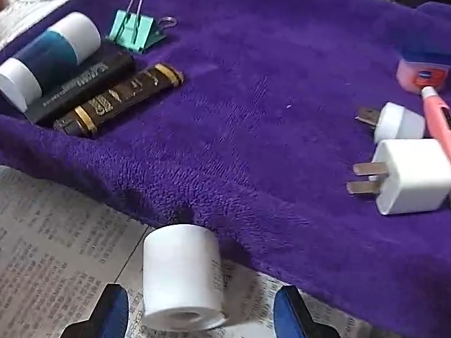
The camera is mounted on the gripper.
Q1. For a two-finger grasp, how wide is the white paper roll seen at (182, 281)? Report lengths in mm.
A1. 27 millimetres

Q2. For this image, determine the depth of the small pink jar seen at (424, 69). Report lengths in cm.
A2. 17.0 centimetres

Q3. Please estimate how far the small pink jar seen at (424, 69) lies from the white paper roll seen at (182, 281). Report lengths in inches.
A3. 7.3 inches

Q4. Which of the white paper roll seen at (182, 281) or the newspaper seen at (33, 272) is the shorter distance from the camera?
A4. the white paper roll

